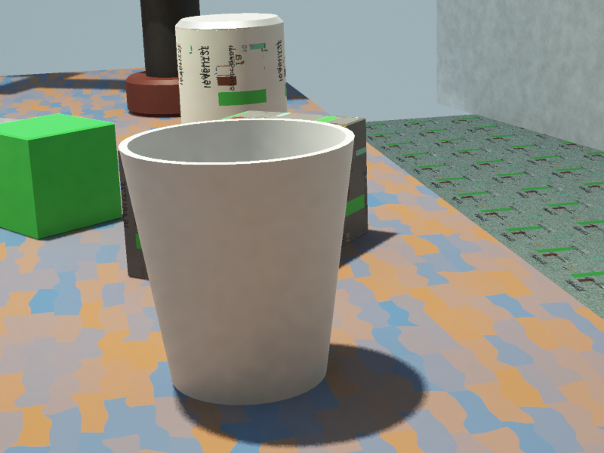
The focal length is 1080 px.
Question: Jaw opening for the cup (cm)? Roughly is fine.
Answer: approx. 7cm

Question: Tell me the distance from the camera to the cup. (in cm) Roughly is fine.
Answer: approx. 37cm

